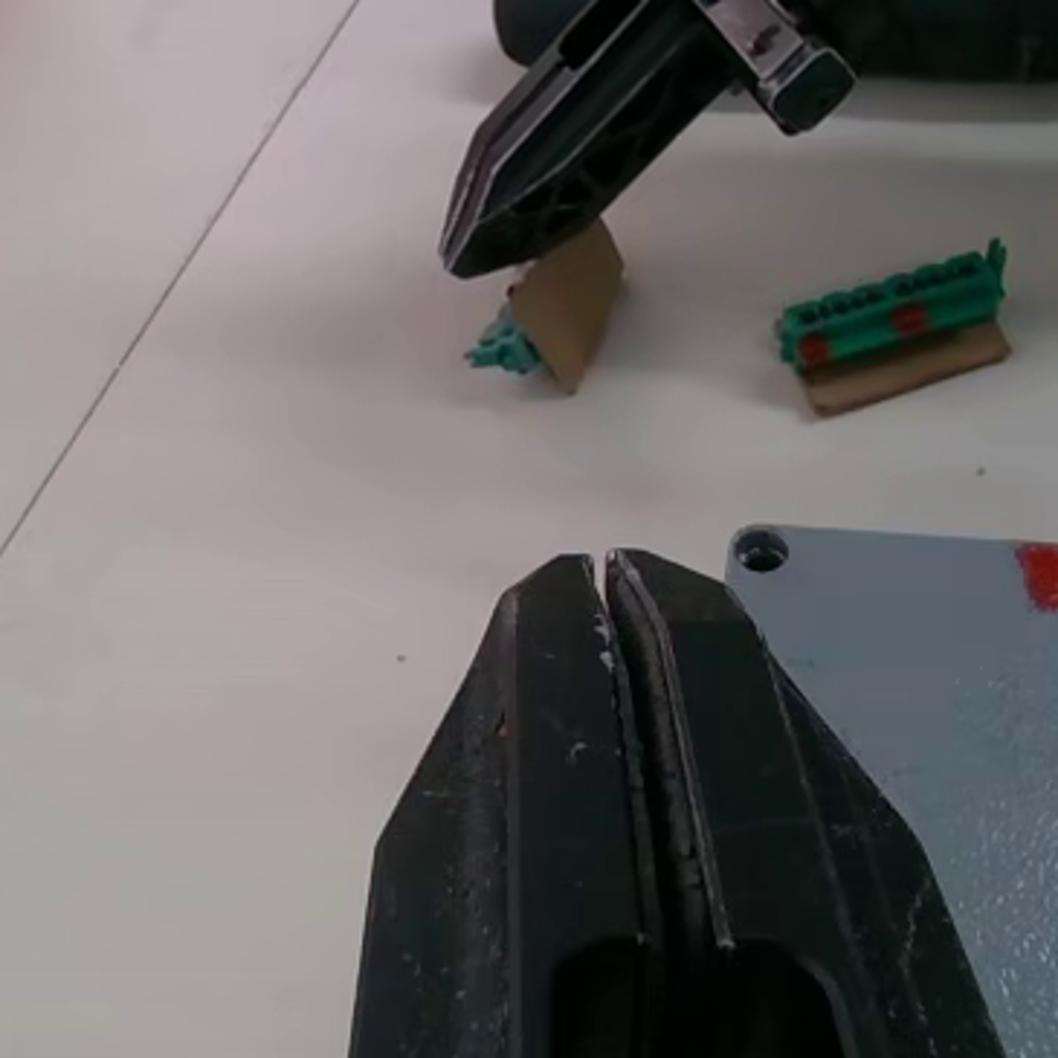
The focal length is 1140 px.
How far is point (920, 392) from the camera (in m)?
0.25
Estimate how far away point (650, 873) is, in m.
0.06
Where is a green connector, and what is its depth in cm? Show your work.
Location: (833, 328)
Opposite edges: (782, 348), (1002, 277)
Span in the image = sqrt((1002 - 782)**2 + (348 - 277)**2) = 231 px
Physical span ~ 4.8 cm
Distance = focal length * physical span / span in the image = 1140 * 4.8 / 231 = 23.7 cm
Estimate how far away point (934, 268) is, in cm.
23.7
